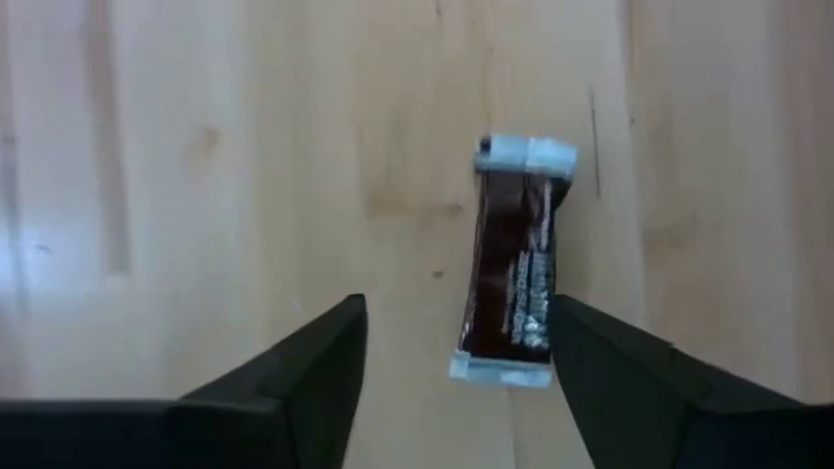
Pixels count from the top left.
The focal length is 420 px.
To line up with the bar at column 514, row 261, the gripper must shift right.
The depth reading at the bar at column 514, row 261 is 12 cm.
